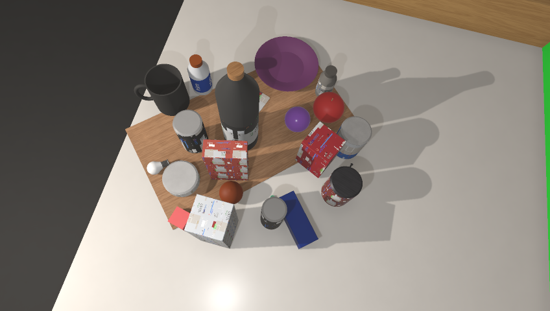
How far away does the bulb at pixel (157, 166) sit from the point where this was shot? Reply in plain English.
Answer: The bulb at pixel (157, 166) sits 0.817 m from the camera.
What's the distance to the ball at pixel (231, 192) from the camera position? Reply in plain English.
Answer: From where the picture was taken, the ball at pixel (231, 192) is about 0.780 m away.
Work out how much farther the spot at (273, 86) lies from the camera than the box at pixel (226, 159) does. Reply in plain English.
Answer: Relative to the camera, the spot at (273, 86) is deeper than the box at pixel (226, 159) by 0.225 m.
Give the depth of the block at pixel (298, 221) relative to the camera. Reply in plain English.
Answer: In camera coordinates, the block at pixel (298, 221) has a depth of 0.784 m.
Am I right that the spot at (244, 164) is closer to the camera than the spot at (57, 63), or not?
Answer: Yep.
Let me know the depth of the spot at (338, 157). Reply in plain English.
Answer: From the lens, the spot at (338, 157) is about 0.887 m away.
